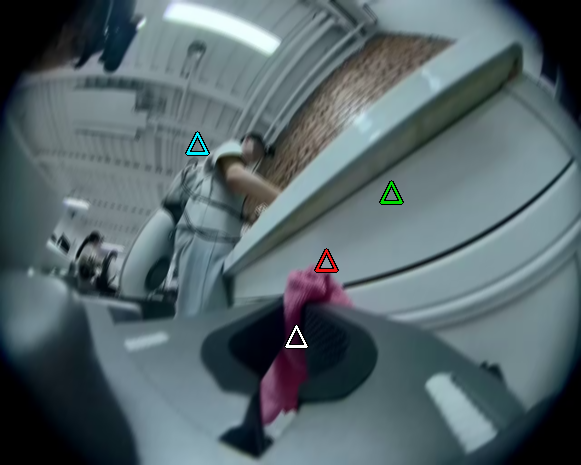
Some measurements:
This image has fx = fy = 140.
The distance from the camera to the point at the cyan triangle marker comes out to 1598mm.
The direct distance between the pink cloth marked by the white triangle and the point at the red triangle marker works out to 92mm.
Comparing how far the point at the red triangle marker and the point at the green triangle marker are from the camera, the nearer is the point at the green triangle marker.
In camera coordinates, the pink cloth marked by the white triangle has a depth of 95mm.
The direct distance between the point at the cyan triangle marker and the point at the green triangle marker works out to 2460mm.
